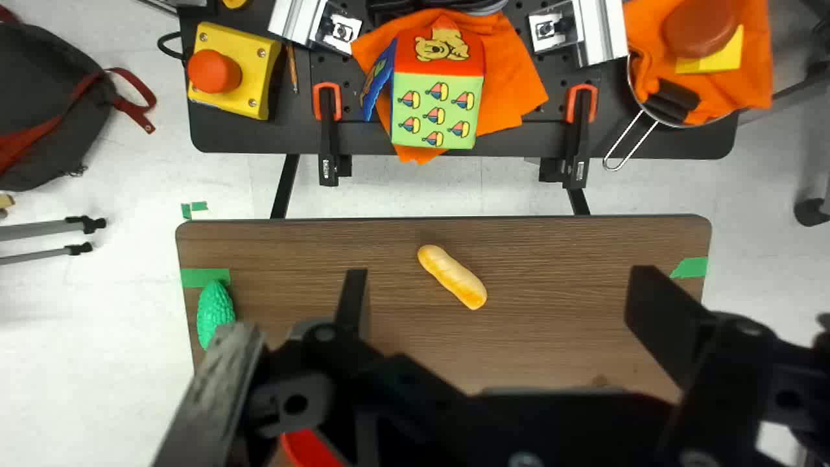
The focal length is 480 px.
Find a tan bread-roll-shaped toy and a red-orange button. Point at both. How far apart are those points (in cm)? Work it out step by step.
Tan bread-roll-shaped toy: at (451, 277), depth ≈ 53.9 cm
Red-orange button: at (214, 71), depth ≈ 44.1 cm
Offset across the image ≈ 30.2 cm
Depth offset = 53.9 − 44.1 = 9.8 cm
Distance = √(offset across the image² + depth offset²) = √(30.2² + 9.8²) = 31.8 cm
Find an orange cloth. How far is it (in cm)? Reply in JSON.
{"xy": [512, 104], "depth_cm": 49.9}
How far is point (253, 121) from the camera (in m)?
0.527
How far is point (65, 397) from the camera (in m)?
1.454
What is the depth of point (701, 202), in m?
1.220
